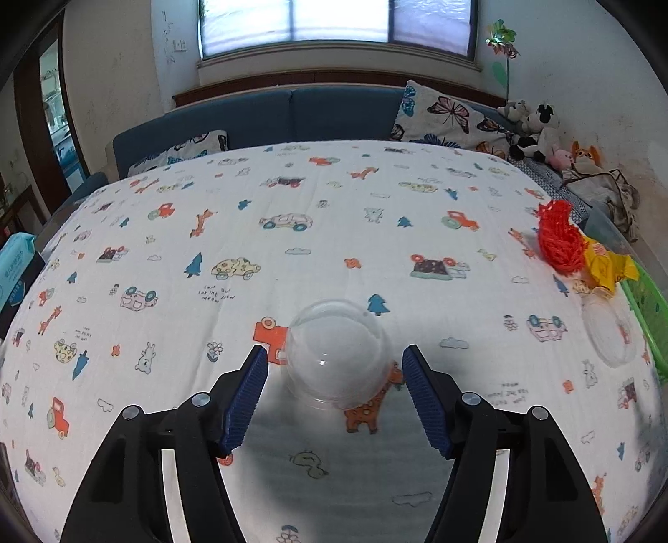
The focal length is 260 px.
[request] Is the separation between the table at x=292, y=234 and the camera under 5 inches?
1. Yes
2. No
[reply] 2
[request] Of the spot at x=529, y=166 and the spot at x=203, y=355, is the latter farther from the camera?
1. No
2. Yes
[reply] 1
[request] Where along the depth axis is the blue sofa at x=267, y=113, counting from the camera?
1. 37.1 inches
2. 17.5 inches
[reply] 1
[request] Is the distance from the camera to the spot at x=459, y=275 smaller than the distance from the camera to the spot at x=372, y=76?
1. No
2. Yes
[reply] 2
[request] For the spot at x=212, y=347 and the spot at x=405, y=399, whose distance to the camera is larger?
1. the spot at x=212, y=347
2. the spot at x=405, y=399
[reply] 1
[request] Is the separation between the spot at x=458, y=197 and the camera under 20 inches?
1. Yes
2. No
[reply] 1
